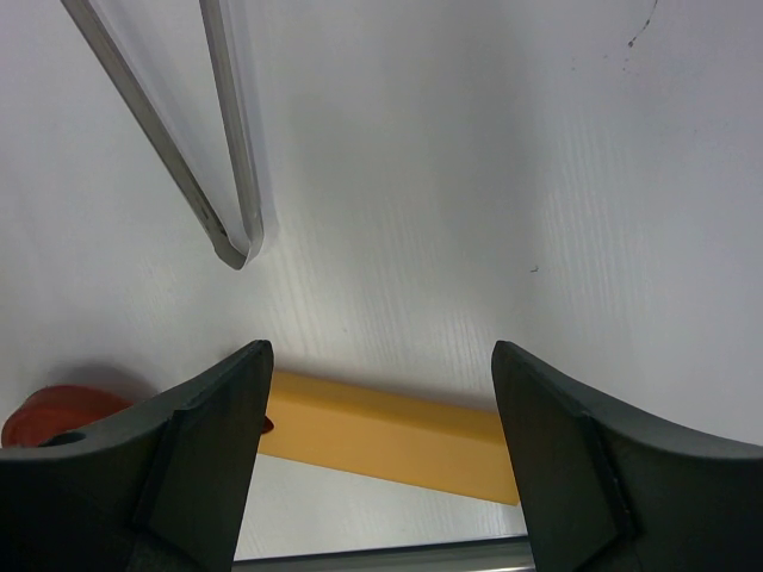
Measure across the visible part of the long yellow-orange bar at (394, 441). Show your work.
True span ~ 5.1 cm
Opposite edges: (387, 479), (403, 397)
Apparent span = sqrt((403 - 387)**2 + (479 - 397)**2) = 84 px
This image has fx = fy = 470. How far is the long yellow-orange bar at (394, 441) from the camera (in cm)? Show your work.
Depth = focal length * true span / apparent span = 470 * 5.1 / 84 = 28.5 cm
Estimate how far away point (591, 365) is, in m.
0.277
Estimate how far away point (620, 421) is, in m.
0.082
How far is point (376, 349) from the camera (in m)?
0.289
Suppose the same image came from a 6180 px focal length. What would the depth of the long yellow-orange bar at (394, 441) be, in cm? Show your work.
Depth = focal length * true span / apparent span = 6180 * 5.1 / 84 = 375.2 cm
